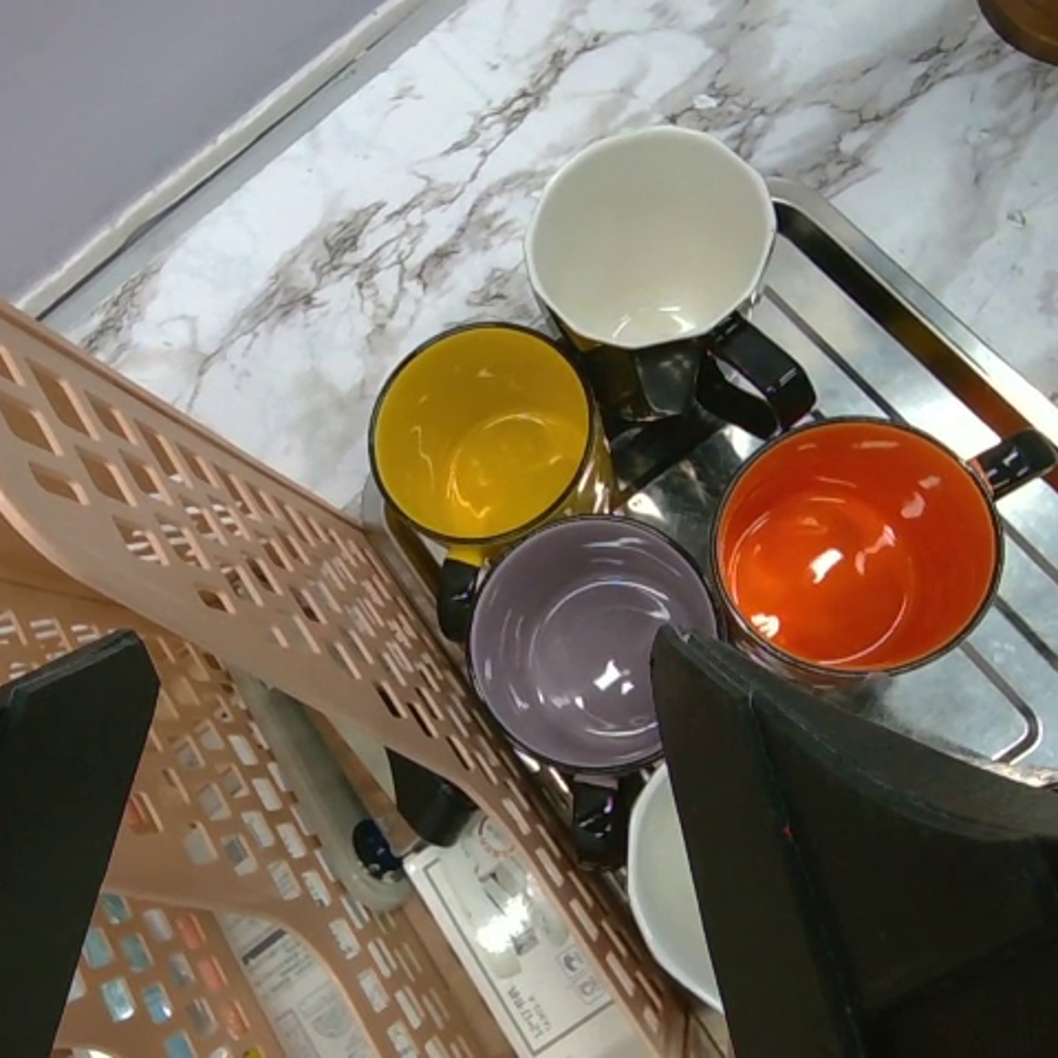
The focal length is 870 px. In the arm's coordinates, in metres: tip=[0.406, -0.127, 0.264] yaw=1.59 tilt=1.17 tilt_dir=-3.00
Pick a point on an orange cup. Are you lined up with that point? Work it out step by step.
Orange cup: at (858, 534)
Going straight down, the gripper lands at: (571, 724)
Gap right in the picture ≈ 0.119 m
Gap up in the picture ≈ 0.073 m
Picture right, in the arm's axes = (cos(yaw), sin(yaw)) = (cos(1.59), sin(1.59)) = (-0.019, 1.000)
Picture up, in the arm's axes = (-sin(yaw), cos(yaw)) = (-1.000, -0.019)
Move = gap right × picture right + gap up × picture up = 0.119 × (-0.019, 1.000) + 0.073 × (-1.000, -0.019) = (-0.075, 0.118) m
Target = tip + move = (0.406, -0.127) + (-0.075, 0.118) = (0.331, -0.009) m
Length of the move = √((-0.075)² + 0.118²) = 0.140 m
Lined up (within 0.02 m)? 0.140 ≥ 0.02, so no
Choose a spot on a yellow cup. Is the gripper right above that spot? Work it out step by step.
Yellow cup: at (490, 450)
Going straight down, the gripper lands at: (571, 724)
Gap right in the picture ≈ -0.033 m
Gap up in the picture ≈ 0.128 m
Picture right, in the arm's axes = (cos(yaw), sin(yaw)) = (cos(1.59), sin(1.59)) = (-0.019, 1.000)
Picture up, in the arm's axes = (-sin(yaw), cos(yaw)) = (-1.000, -0.019)
Move = gap right × picture right + gap up × picture up = -0.033 × (-0.019, 1.000) + 0.128 × (-1.000, -0.019) = (-0.127, -0.035) m
Target = tip + move = (0.406, -0.127) + (-0.127, -0.035) = (0.279, -0.162) m
Length of the move = √((-0.127)² + (-0.035)²) = 0.132 m
Lined up (within 0.02 m)? 0.132 ≥ 0.02, so no
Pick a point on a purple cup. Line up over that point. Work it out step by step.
Purple cup: at (574, 607)
Going straight down, the gripper lands at: (571, 724)
Gap right in the picture ≈ 0.002 m
Gap up in the picture ≈ 0.051 m
Picture right, in the arm's axes = (cos(yaw), sin(yaw)) = (cos(1.59), sin(1.59)) = (-0.019, 1.000)
Picture up, in the arm's axes = (-sin(yaw), cos(yaw)) = (-1.000, -0.019)
Move = gap right × picture right + gap up × picture up = 0.002 × (-0.019, 1.000) + 0.051 × (-1.000, -0.019) = (-0.051, 0.001) m
Target = tip + move = (0.406, -0.127) + (-0.051, 0.001) = (0.355, -0.126) m
Length of the move = √((-0.051)² + 0.001²) = 0.051 m
Lined up already (within 0.02 m)? 0.051 ≥ 0.02, so no
